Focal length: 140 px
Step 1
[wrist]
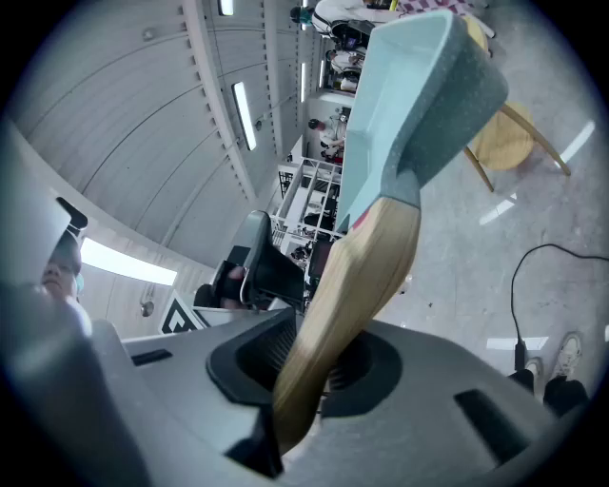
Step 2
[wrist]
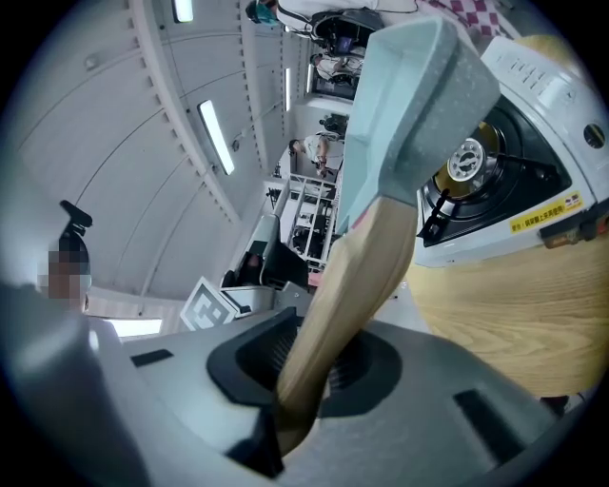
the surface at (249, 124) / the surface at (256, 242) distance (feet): 12
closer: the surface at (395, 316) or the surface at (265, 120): surface at (395, 316)
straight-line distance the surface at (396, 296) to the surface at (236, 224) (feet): 11
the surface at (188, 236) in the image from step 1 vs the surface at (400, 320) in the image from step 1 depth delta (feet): 3
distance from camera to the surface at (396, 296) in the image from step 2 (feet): 4
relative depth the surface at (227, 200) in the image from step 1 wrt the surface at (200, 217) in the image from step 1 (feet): 2
